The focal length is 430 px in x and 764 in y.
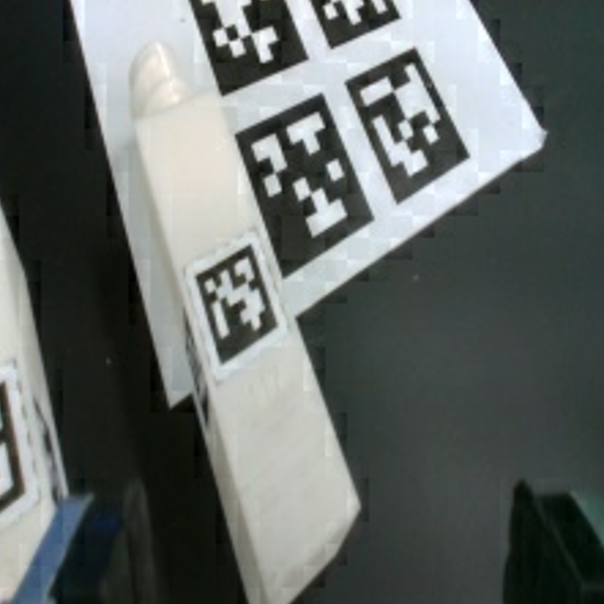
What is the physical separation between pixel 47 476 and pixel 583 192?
252mm

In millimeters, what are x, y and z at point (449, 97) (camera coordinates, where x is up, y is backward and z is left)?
(63, -233, -80)

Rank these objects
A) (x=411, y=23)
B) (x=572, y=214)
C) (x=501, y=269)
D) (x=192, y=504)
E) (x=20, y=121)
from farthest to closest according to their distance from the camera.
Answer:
(x=411, y=23), (x=572, y=214), (x=501, y=269), (x=20, y=121), (x=192, y=504)

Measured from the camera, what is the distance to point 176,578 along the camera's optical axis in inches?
5.44

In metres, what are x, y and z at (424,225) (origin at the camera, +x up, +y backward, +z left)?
(0.020, -0.202, -0.058)

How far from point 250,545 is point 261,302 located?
4.2cm

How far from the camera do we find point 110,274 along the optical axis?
0.547ft

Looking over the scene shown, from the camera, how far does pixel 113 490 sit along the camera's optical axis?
14.3cm

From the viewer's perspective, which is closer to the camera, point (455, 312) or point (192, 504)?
point (192, 504)

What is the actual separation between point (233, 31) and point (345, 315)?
4.11 inches

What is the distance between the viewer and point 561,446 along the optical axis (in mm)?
178

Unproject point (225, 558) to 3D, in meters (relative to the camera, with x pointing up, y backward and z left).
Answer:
(-0.047, -0.142, 0.025)

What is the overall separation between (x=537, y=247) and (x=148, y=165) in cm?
17.9

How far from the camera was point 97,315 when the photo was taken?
0.16 meters

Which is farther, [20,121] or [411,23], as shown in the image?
[411,23]

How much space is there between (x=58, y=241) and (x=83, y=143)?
2.9 centimetres

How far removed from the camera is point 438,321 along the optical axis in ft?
0.61

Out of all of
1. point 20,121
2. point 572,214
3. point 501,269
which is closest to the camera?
point 20,121

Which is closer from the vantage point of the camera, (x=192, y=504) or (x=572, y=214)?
(x=192, y=504)

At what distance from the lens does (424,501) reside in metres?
0.16

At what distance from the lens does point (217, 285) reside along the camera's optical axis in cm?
13.7

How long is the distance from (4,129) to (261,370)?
131 mm

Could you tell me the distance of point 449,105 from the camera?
231mm
